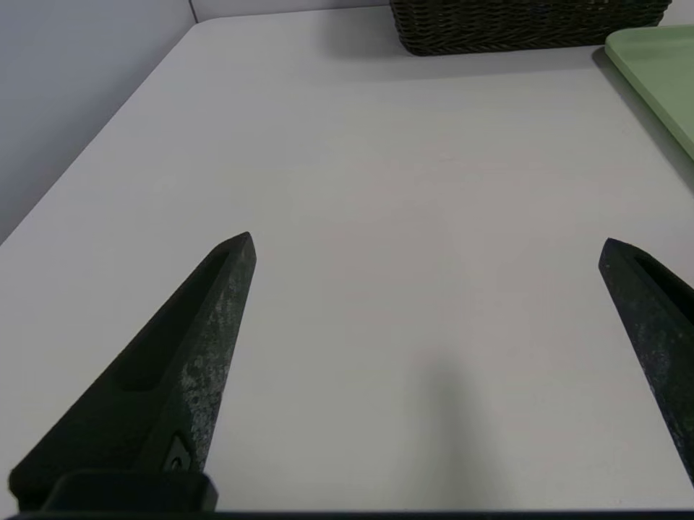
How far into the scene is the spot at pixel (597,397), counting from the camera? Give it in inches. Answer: 6.9 inches.
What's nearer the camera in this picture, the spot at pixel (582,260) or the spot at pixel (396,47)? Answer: The spot at pixel (582,260).
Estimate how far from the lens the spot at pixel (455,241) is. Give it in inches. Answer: 9.8 inches.
